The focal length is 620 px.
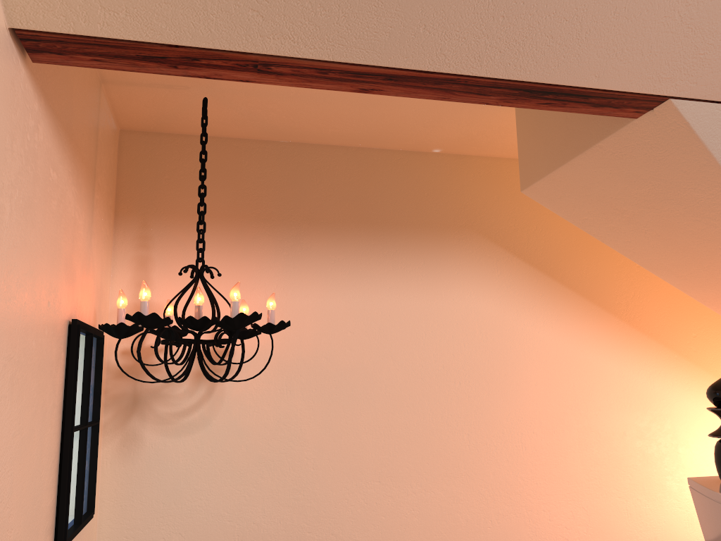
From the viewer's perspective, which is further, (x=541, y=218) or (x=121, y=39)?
(x=541, y=218)

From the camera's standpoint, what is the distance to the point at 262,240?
264 cm

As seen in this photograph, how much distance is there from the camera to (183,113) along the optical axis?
2.46m

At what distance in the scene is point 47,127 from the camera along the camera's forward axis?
5.04ft

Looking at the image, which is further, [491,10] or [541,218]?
[541,218]

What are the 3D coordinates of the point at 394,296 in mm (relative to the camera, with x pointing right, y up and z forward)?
(149, -3, 2725)

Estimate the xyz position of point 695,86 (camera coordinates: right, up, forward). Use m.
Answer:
(0.84, 0.52, 1.56)

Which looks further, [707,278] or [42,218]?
[707,278]

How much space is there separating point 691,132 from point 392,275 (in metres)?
1.36

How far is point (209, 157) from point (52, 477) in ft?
4.82

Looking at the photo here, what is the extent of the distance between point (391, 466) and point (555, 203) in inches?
49.1

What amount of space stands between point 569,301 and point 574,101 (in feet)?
4.89

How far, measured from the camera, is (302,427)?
2552 mm

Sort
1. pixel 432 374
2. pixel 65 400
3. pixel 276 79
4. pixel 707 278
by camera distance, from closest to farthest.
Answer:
1. pixel 276 79
2. pixel 65 400
3. pixel 707 278
4. pixel 432 374

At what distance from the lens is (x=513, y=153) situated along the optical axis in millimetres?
2930

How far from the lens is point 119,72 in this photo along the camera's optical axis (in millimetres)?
2142

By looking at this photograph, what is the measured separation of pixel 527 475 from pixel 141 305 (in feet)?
5.92

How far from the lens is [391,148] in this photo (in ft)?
9.37

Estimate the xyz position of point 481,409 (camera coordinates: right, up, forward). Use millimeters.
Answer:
(532, -500, 2734)

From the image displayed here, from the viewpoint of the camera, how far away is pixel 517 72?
1467mm

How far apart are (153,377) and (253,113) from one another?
1150 millimetres

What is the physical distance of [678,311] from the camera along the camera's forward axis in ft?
9.96

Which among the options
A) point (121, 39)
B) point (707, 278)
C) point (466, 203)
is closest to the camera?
point (121, 39)
